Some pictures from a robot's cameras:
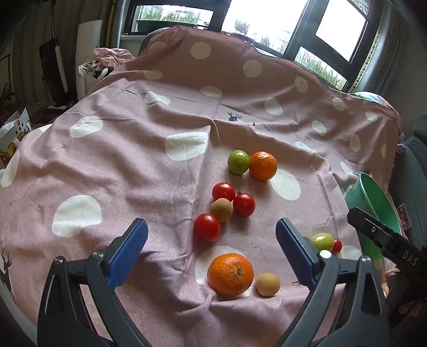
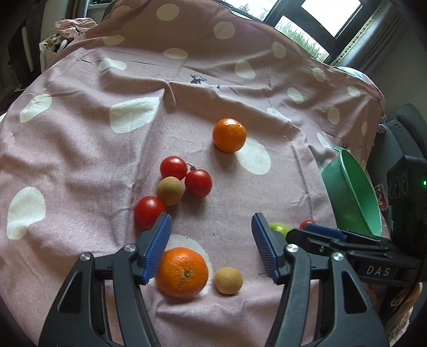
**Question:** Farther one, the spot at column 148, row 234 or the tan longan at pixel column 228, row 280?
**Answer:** tan longan at pixel column 228, row 280

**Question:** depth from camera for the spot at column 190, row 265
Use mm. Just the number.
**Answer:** 104

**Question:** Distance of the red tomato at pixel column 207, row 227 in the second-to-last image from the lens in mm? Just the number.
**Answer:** 158

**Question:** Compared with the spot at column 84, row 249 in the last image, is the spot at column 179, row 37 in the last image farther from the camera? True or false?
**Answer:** True

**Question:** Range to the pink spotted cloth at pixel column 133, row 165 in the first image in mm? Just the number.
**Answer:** 197

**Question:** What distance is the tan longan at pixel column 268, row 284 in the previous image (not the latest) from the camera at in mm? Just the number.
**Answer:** 130

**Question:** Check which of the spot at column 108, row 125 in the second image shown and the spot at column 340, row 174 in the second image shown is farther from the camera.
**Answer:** spot at column 340, row 174 in the second image shown

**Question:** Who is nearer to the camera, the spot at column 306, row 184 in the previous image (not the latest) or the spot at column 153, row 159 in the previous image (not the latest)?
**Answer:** spot at column 153, row 159 in the previous image (not the latest)

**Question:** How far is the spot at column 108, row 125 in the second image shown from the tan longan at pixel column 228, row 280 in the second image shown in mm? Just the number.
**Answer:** 210

